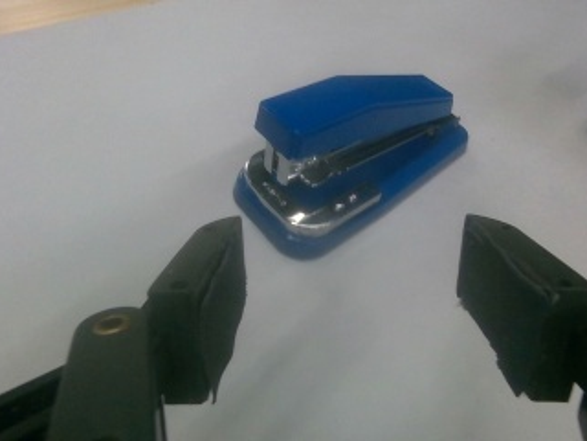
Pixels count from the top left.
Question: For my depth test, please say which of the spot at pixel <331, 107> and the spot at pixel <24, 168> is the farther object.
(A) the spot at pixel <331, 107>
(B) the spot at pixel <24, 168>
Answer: (B)

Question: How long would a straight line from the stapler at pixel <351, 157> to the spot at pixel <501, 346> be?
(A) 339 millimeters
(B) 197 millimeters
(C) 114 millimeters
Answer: (C)

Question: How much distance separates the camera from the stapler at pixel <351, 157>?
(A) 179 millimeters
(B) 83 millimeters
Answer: (A)

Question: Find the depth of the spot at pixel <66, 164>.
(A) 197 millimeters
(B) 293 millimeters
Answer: (A)

